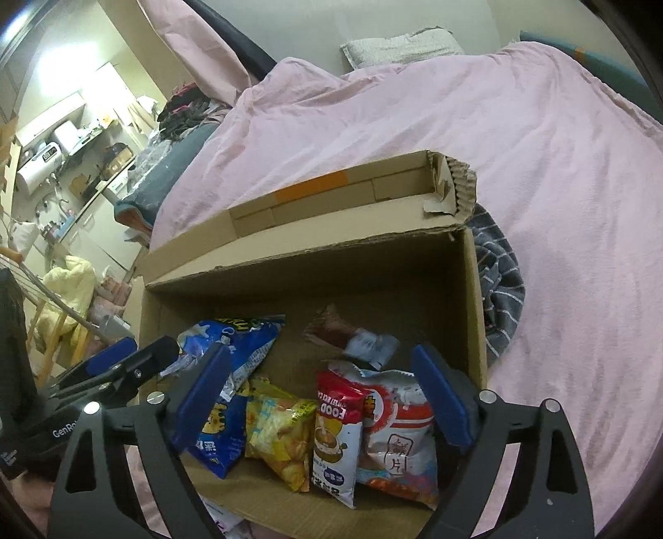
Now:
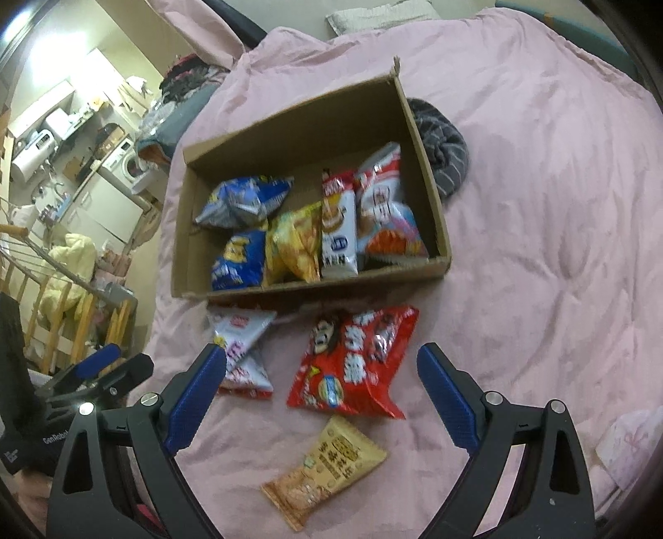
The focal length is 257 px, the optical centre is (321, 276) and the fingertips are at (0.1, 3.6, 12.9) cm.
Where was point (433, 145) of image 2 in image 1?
[485, 295]
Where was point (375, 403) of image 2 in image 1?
out of view
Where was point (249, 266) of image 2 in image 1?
[229, 432]
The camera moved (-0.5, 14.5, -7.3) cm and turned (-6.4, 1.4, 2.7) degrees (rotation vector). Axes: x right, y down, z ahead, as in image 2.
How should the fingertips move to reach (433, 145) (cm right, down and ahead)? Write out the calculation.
Same point in image 1: (485, 295)
Lens distortion: too large to triangulate
Depth ~ 25.7 cm
Right of the camera ~ 13.5 cm
Down from the camera ~ -15.7 cm
From the fingertips = (right, down, depth) - fingertips = (13.5, -15.7, 25.7) - (0.1, 3.6, 12.9) = (13.4, -19.3, 12.8) cm
Between the fingers? no
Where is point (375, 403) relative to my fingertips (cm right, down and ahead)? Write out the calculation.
Same point in image 1: out of view, so can't triangulate
Depth ~ 16.3 cm
Right of the camera ~ 3.9 cm
Down from the camera ~ 9.0 cm
From the fingertips = (right, down, depth) - fingertips = (3.9, 9.0, 16.3) - (0.1, 3.6, 12.9) = (3.8, 5.4, 3.4) cm
Between the fingers? no
